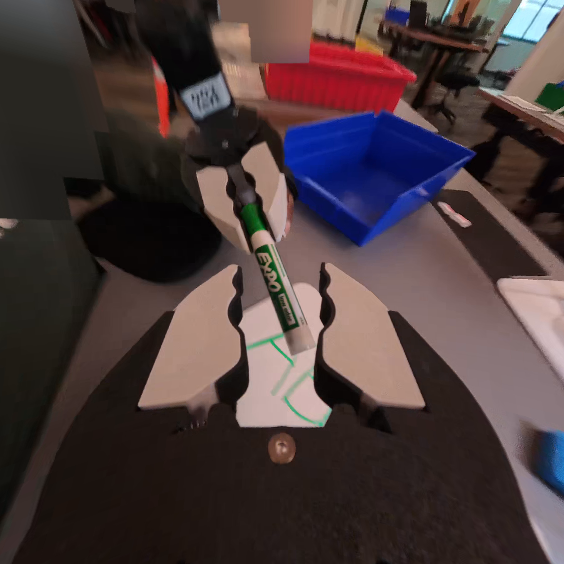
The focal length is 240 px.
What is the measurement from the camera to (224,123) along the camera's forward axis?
0.720 ft

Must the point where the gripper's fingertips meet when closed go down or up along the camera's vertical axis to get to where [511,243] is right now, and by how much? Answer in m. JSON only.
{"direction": "up", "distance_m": 0.065}

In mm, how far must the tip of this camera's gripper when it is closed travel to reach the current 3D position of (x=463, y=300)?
337

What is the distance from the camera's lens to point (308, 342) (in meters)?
0.152

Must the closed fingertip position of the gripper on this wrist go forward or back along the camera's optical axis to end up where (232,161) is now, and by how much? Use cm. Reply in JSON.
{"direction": "forward", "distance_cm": 7.6}

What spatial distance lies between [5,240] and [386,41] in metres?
4.538

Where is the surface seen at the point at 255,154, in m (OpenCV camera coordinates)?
(-0.023, -0.109, 0.202)

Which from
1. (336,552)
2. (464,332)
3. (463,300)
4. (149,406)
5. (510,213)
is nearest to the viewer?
(336,552)

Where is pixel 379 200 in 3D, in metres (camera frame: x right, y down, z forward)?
(0.196, -0.163, 0.473)

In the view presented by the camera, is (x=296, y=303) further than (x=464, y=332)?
No

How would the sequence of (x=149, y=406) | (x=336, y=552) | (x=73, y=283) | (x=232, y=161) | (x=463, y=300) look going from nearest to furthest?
(x=336, y=552) < (x=149, y=406) < (x=232, y=161) < (x=73, y=283) < (x=463, y=300)

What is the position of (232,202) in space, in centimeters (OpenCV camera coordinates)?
(-4.0, -6.3, 18.9)

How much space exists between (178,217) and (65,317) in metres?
0.175

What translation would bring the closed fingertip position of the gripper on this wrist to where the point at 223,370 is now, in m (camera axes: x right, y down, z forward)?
(-0.017, 0.034, -0.075)

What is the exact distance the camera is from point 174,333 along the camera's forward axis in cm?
8.2

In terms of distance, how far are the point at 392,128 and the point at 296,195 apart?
0.419 metres

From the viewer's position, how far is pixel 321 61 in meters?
0.604

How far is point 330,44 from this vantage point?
810mm

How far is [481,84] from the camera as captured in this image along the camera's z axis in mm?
4374

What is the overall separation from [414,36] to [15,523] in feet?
11.819

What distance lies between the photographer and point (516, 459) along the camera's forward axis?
0.232 m

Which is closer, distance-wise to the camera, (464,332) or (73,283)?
(73,283)

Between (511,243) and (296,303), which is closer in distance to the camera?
(296,303)

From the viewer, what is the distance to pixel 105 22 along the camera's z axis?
3129mm

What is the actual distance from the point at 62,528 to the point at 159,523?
0.019 meters

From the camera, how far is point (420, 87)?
276.0 cm

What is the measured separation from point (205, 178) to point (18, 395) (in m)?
0.228
